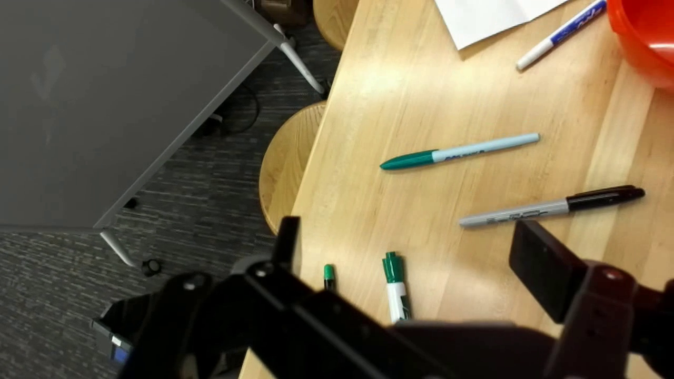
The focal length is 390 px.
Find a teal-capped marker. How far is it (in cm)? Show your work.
Position in the image: (458, 151)
Edge pixels: (380, 165), (539, 139)
Size in the image = sqrt((539 - 380)^2 + (165 - 139)^2) = 161 px
Actual size ≈ 14.2 cm
Depth = focal length * actual size / size in the image = 390 * 14.2 / 161 = 34.4 cm
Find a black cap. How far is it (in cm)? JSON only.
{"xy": [602, 199], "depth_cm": 29.8}
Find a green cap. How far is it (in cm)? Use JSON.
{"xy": [393, 268], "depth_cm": 35.7}
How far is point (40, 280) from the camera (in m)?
2.349
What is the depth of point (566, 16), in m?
0.340
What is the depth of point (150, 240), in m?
1.970
